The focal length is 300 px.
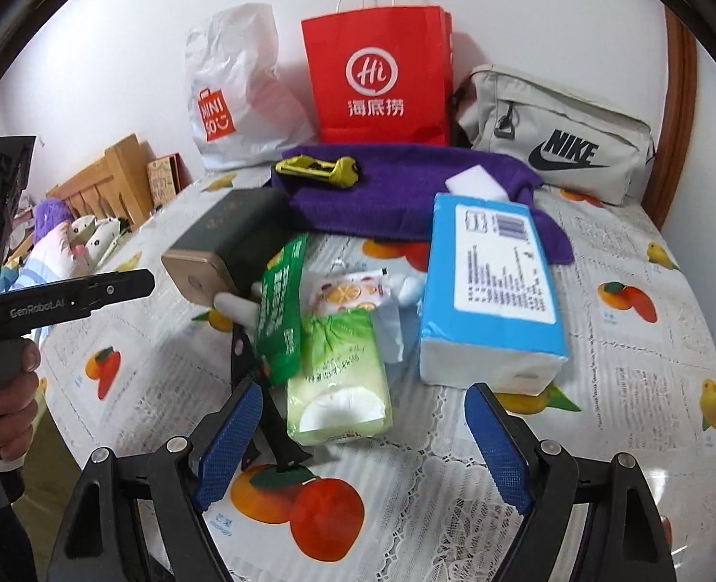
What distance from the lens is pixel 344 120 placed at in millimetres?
457

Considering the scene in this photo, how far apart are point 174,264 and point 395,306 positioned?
197 millimetres

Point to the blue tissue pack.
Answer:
(492, 286)

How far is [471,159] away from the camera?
395 mm

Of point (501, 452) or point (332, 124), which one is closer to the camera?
point (501, 452)

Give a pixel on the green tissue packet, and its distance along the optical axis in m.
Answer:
[337, 387], 0.143 m

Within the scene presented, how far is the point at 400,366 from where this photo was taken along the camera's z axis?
19.8cm

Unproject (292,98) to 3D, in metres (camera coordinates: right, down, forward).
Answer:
(-0.120, -0.353, 0.451)

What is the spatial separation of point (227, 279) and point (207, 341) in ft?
0.191

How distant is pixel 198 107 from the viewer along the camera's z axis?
42.9cm

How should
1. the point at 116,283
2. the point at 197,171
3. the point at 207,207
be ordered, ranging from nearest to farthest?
1. the point at 116,283
2. the point at 207,207
3. the point at 197,171

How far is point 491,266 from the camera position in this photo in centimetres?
17.7

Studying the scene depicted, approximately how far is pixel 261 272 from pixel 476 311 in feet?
0.652

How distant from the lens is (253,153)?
0.476 meters

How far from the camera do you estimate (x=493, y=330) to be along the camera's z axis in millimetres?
146

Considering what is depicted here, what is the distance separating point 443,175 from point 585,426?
0.363m

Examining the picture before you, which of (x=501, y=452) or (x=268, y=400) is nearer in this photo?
(x=501, y=452)

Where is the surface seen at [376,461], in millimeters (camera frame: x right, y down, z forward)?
(11, 101, 155)

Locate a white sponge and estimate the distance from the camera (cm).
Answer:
(475, 183), 29.3 cm

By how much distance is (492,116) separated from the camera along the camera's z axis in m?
0.377
